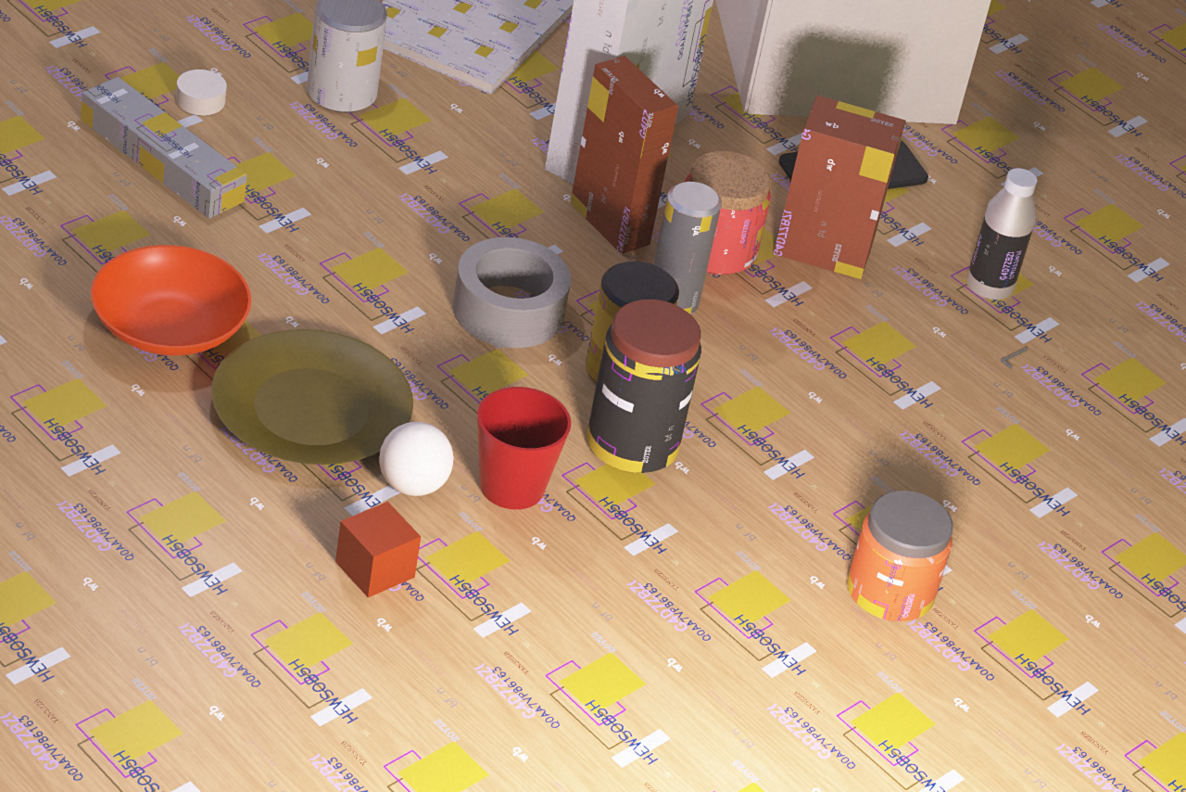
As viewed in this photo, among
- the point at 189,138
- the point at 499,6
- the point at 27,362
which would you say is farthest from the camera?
the point at 499,6

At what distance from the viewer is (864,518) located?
8.847 ft

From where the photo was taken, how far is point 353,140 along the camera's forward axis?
122.98 inches

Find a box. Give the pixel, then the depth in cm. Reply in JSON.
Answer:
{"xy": [163, 147], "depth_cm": 300.9}

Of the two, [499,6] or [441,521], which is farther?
[499,6]

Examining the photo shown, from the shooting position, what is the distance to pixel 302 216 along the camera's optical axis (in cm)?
301.8

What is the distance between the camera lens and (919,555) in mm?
2656

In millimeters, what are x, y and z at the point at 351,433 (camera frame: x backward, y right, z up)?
(-2786, -222, -35)

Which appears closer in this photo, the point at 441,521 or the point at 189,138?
the point at 441,521

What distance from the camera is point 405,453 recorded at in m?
2.698

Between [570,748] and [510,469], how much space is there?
28.7cm

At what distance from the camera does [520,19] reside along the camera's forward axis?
330.9 cm

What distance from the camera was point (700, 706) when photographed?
102.37 inches

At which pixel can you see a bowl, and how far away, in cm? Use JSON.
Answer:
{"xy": [170, 299], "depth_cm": 288.9}

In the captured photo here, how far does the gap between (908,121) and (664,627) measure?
85.3 cm

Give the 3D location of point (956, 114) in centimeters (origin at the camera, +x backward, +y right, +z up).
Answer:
(-329.7, 39.6, 30.6)

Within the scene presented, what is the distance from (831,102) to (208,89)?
64.1 centimetres

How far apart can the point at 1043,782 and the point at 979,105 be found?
3.250 feet

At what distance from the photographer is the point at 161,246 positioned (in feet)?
9.497
